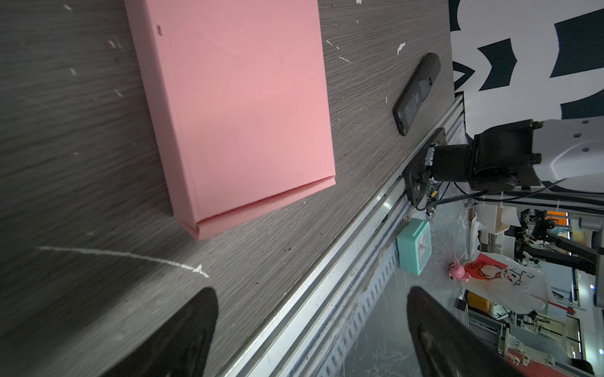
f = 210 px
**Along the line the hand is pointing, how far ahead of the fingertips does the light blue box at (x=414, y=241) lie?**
roughly 0.172 meters

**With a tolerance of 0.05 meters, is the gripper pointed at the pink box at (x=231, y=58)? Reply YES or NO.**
NO

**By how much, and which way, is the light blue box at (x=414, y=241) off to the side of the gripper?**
right by 0.153 meters

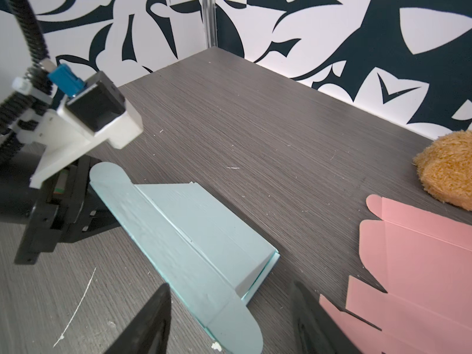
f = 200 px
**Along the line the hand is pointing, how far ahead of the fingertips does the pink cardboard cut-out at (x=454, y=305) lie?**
roughly 0.076 meters

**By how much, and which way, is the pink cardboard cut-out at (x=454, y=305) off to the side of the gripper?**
right by 0.255 meters

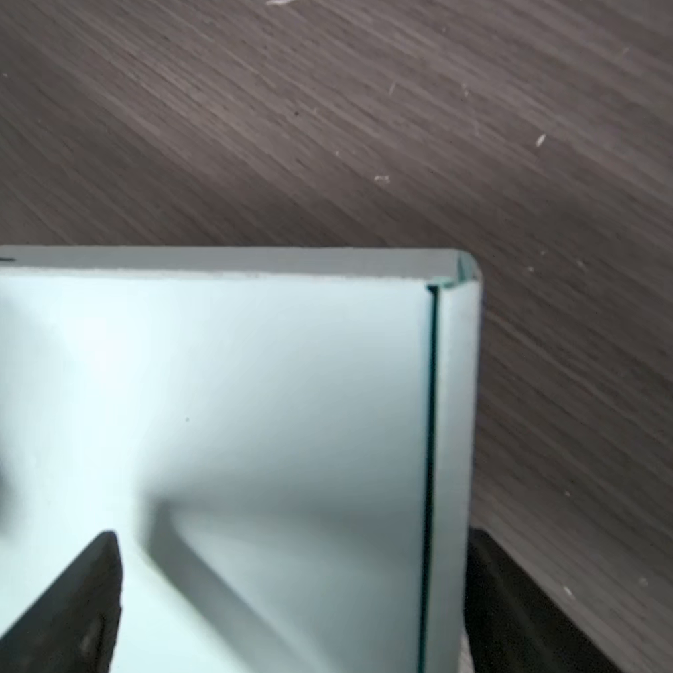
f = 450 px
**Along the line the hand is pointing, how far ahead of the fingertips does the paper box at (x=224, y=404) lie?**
roughly 0.009 meters

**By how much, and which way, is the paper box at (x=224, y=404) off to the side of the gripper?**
left by 0.012 meters

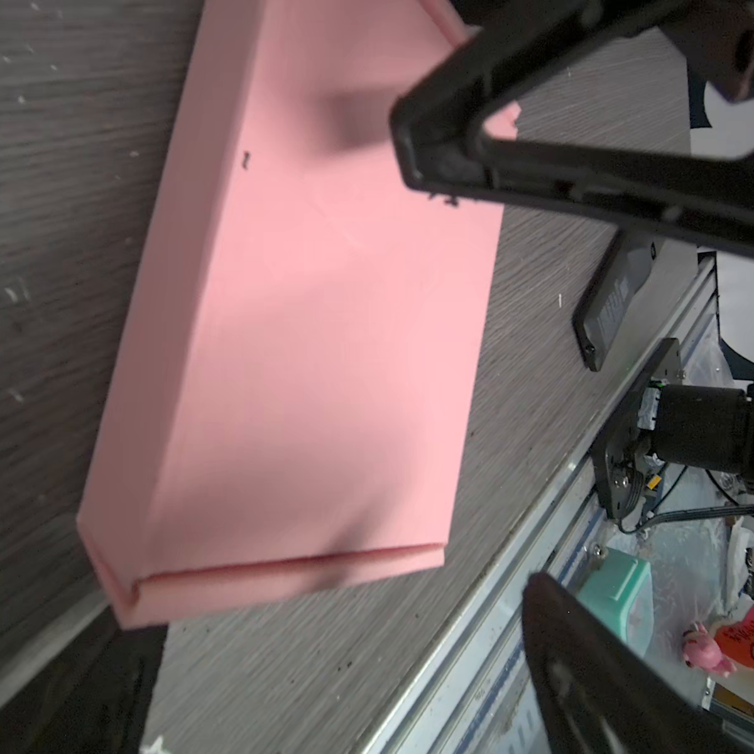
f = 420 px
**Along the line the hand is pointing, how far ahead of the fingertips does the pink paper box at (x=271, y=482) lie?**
roughly 0.012 meters

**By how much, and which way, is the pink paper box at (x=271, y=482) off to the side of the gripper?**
left by 0.014 meters

